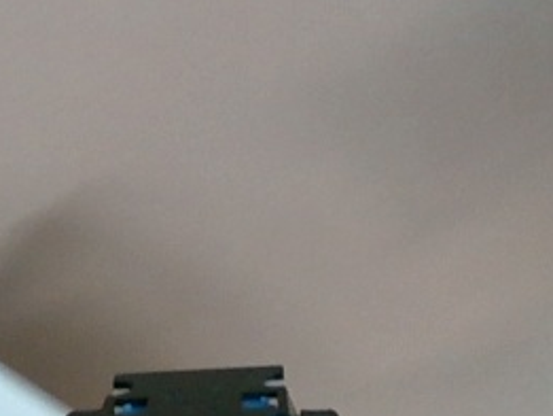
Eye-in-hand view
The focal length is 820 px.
Q1. Estimate the distance that separates pixel (x=420, y=88) and pixel (x=412, y=412).
1. 0.11 meters
2. 0.17 meters
A1. 2. 0.17 meters

Q2. how far away is pixel (x=346, y=75) from pixel (x=98, y=351)
1. 0.10 meters
2. 0.17 meters
A2. 2. 0.17 meters

Q3. Quick check: how far is pixel (x=547, y=39) from pixel (x=191, y=139)?
1. 0.18 meters
2. 0.10 meters
A3. 1. 0.18 meters

Q4. distance camera pixel (x=98, y=351)
1. 0.83 meters
2. 1.81 meters
3. 3.96 meters
4. 0.38 meters
A4. 4. 0.38 meters

Q5. What's the z-distance of pixel (x=191, y=139) from the camera?
1. 0.19 meters
2. 0.37 meters
3. 0.72 meters
A5. 2. 0.37 meters

